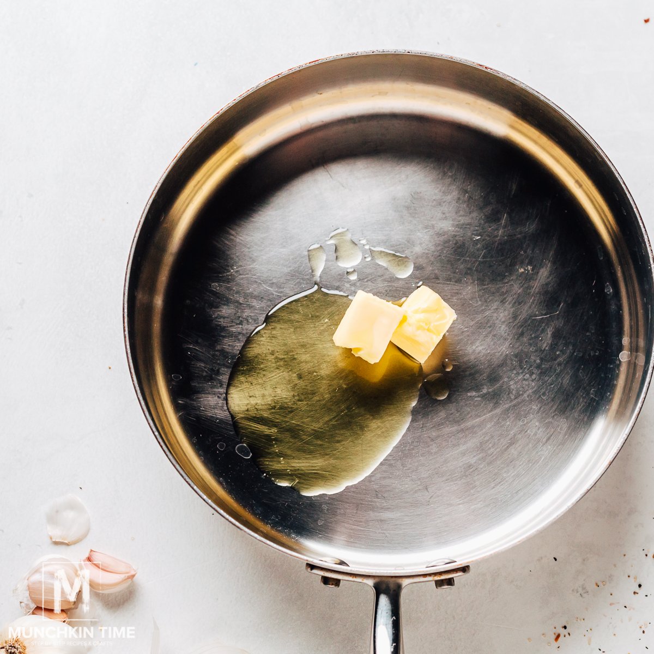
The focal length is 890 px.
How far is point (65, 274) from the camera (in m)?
0.501
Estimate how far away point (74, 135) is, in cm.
50.4
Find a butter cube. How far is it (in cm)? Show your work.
Position in the image: (422, 323)
Edge pixels: (410, 355), (435, 293)
Span in pixels = √((435 - 410)² + (355 - 293)²) = 67 px
Actual span ≈ 3.4 cm
Depth = focal length × actual span / span in pixels = 890 × 3.4 / 67 = 45.2 cm
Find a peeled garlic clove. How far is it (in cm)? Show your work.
Position in the image: (50, 581)
Edge pixels: (26, 589), (78, 576)
Span in pixels = √((78 - 26)² + (589 - 576)²) = 54 px
Actual span ≈ 2.9 cm
Depth = focal length × actual span / span in pixels = 890 × 2.9 / 54 = 47.8 cm
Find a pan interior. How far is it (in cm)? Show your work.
Position in the image: (497, 336)
Edge pixels: (144, 277), (638, 387)
Span in pixels = √((638 - 144)² + (387 - 277)²) = 506 px
Actual span ≈ 27.1 cm
Depth = focal length × actual span / span in pixels = 890 × 27.1 / 506 = 47.7 cm
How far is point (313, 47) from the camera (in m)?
0.499
